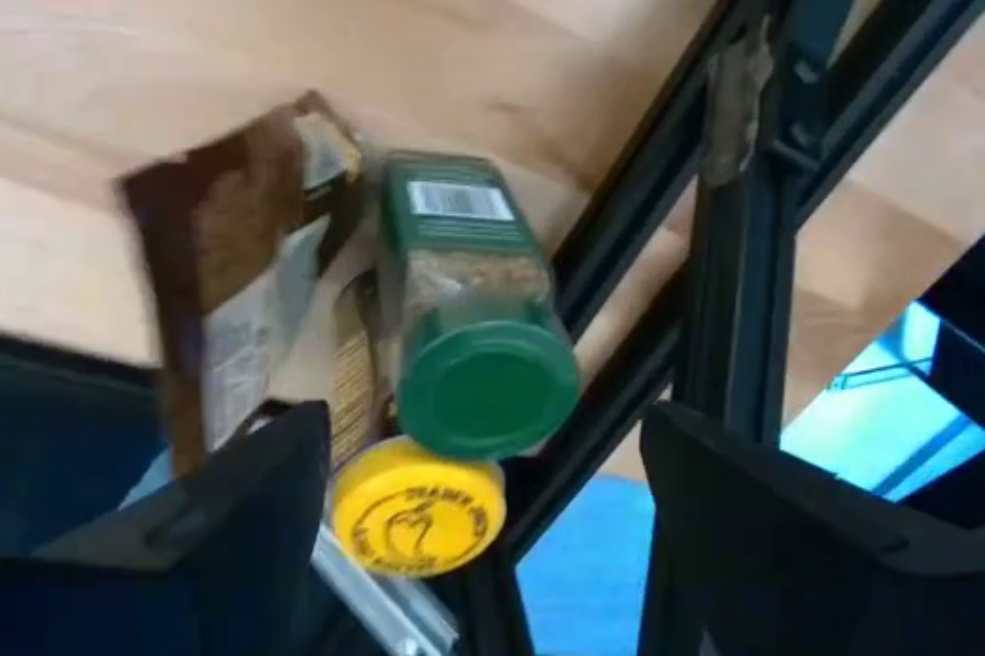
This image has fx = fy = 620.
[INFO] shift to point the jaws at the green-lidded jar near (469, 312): Left 3 millimeters, up 6 millimeters
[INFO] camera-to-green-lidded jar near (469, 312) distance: 143 millimeters
